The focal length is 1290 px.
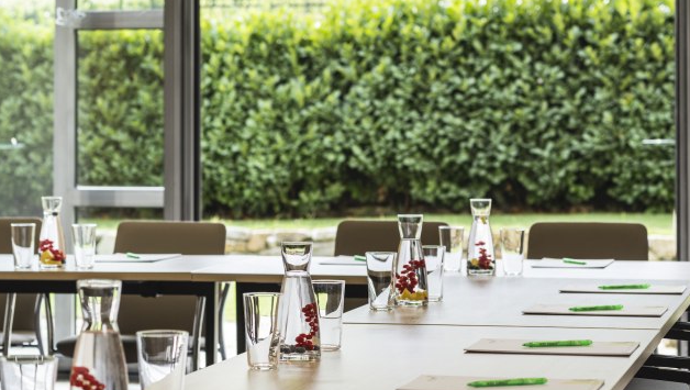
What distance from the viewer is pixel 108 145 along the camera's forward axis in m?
6.38

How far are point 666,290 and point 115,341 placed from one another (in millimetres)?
2326

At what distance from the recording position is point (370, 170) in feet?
39.2

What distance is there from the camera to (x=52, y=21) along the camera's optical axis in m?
6.41

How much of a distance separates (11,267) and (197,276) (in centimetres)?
66

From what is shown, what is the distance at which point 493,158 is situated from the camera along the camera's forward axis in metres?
11.8

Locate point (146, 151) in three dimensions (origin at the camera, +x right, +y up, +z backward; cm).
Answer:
(-98, 22, -634)

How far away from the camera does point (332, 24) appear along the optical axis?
11569 mm

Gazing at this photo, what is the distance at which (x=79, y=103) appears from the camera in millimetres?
6418

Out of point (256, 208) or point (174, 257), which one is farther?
point (256, 208)

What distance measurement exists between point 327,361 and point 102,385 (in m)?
0.87

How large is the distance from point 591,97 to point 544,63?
51cm

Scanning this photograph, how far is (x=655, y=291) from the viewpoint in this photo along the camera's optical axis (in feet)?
11.3

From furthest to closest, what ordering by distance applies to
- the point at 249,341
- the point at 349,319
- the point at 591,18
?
the point at 591,18 > the point at 349,319 > the point at 249,341

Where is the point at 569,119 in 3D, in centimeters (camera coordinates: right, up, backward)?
(201, 68, -1157)

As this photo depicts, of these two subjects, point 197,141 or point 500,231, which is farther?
point 197,141

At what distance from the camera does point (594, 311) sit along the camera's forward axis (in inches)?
119

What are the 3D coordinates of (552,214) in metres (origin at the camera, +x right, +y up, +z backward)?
(1.91, -0.18, -11.95)

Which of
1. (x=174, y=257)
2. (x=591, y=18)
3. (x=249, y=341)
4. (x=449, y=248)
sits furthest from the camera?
(x=591, y=18)

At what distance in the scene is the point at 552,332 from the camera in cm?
267

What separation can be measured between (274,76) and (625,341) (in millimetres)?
9310

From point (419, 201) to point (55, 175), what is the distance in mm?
6172
